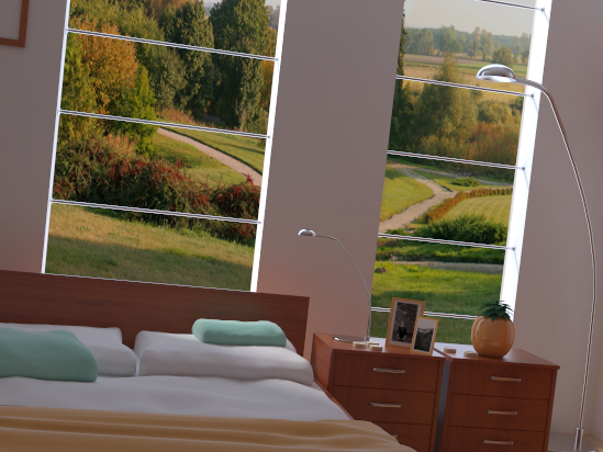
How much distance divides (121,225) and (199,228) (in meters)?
0.48

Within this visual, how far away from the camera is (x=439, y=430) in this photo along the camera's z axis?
145 inches

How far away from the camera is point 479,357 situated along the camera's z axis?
3715 millimetres

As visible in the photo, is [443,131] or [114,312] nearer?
[114,312]

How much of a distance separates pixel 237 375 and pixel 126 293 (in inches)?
28.5

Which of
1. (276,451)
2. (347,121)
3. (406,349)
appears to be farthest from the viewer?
(347,121)

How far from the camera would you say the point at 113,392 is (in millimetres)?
2932

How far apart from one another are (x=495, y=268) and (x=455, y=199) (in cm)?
52

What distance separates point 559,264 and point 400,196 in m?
1.96

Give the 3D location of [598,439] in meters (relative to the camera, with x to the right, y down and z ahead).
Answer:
(1.37, 0.99, 4.43)

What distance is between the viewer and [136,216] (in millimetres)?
6164

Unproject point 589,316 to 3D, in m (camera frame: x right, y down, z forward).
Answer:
(1.34, 0.42, 4.49)

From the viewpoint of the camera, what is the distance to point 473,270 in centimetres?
627

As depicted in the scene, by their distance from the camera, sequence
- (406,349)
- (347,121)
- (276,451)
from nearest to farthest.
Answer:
(276,451)
(406,349)
(347,121)

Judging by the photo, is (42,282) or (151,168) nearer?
(42,282)

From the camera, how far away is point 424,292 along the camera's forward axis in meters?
6.30

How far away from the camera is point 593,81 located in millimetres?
4431

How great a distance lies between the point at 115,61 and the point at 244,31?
2.70 feet

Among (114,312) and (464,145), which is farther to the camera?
(464,145)

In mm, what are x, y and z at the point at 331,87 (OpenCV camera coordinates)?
(129, -599, 4222)

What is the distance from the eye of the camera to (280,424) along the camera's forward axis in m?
2.62

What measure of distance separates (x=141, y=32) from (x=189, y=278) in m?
1.56

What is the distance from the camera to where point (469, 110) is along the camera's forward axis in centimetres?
625
